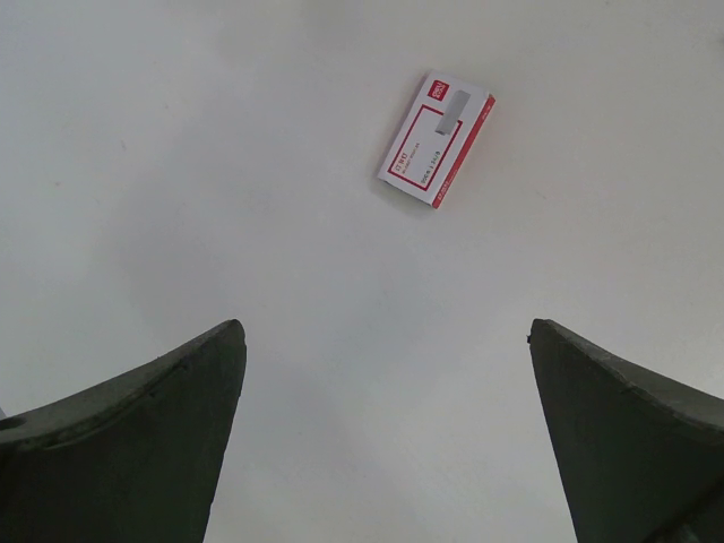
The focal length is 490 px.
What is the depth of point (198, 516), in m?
0.113
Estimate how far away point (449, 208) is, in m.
0.278
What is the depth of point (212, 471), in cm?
12.1
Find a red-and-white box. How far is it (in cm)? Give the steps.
Pixel: (451, 106)
Opposite edges: (407, 193), (464, 82)
Size in the image = √((464 − 407)² + (193 − 82)²) = 125 px
Real size ≈ 6.8 cm
Depth = focal length × real size / size in the image = 490 × 6.8 / 125 = 26.7 cm
